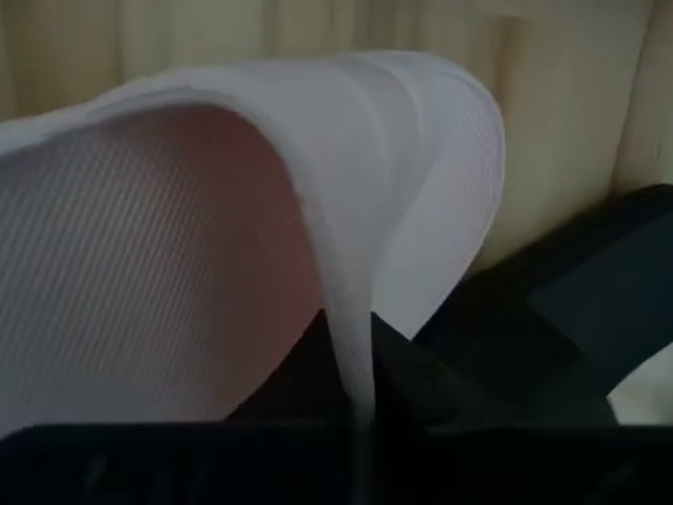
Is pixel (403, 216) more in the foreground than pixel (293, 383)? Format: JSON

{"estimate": false}

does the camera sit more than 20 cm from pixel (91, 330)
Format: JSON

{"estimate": false}

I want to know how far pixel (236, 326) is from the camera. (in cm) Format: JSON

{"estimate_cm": 13.2}

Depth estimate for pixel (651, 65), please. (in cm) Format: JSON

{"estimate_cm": 21.3}

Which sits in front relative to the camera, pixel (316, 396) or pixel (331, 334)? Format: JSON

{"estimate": "pixel (316, 396)"}

